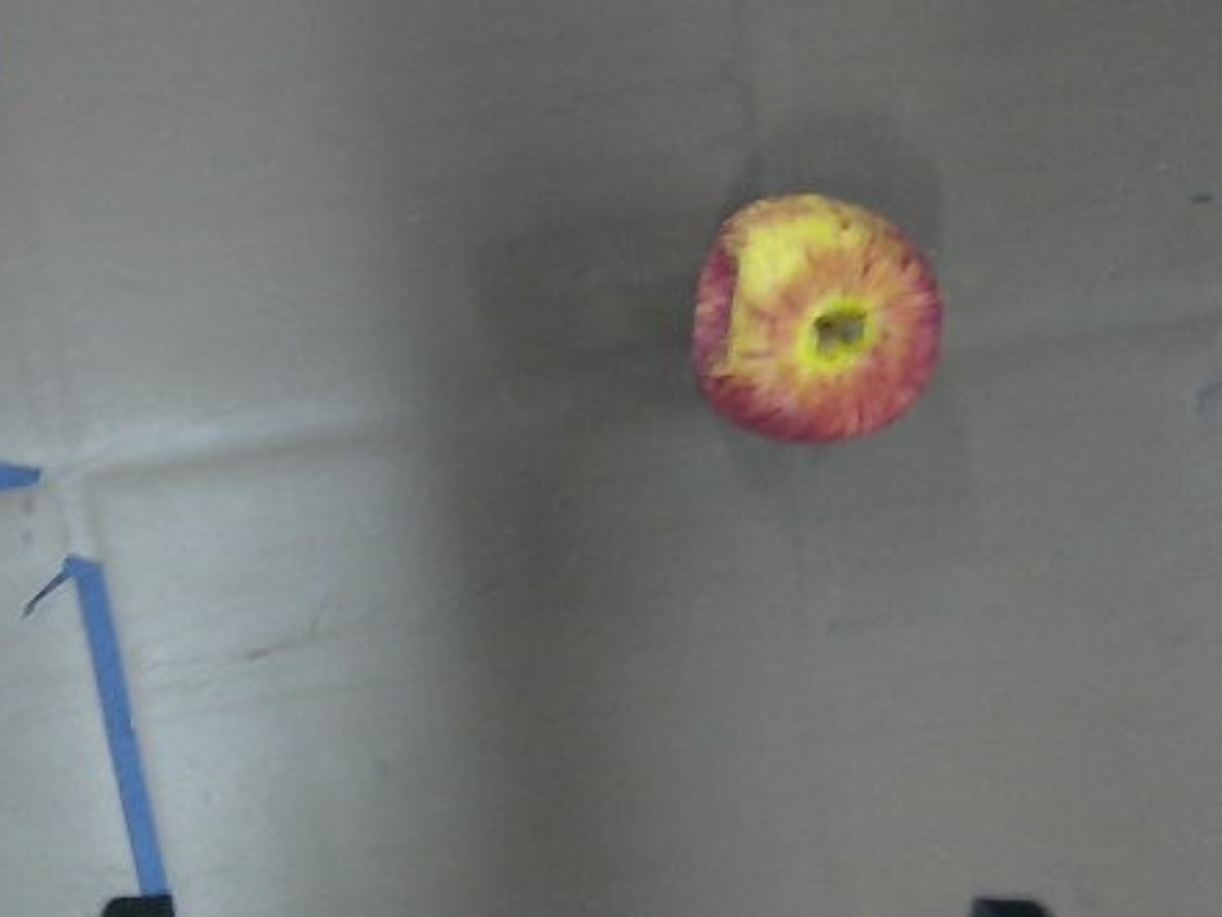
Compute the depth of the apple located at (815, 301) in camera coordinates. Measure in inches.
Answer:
13.8 in
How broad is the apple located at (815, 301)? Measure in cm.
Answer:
6.6 cm
